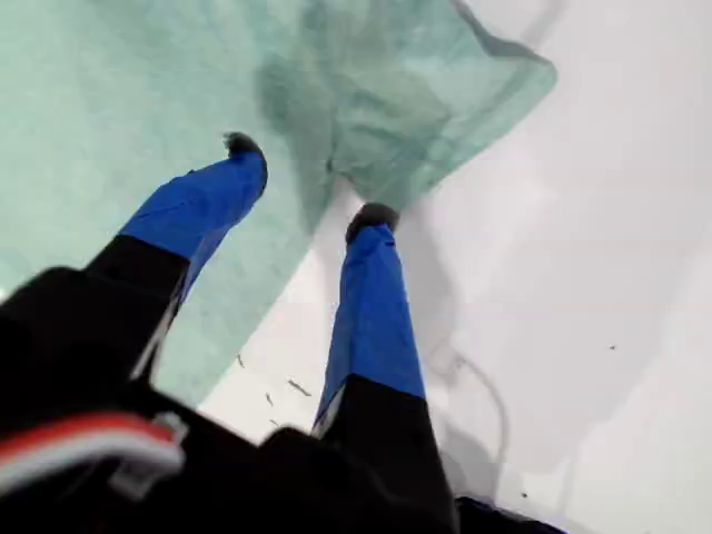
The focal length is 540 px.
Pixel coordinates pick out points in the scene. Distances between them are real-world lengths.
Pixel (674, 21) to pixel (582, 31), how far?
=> ~0.025 metres
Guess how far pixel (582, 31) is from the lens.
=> It's 0.167 metres away.
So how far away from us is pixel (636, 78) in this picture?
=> About 0.169 metres.
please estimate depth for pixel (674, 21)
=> Depth: 0.161 metres.
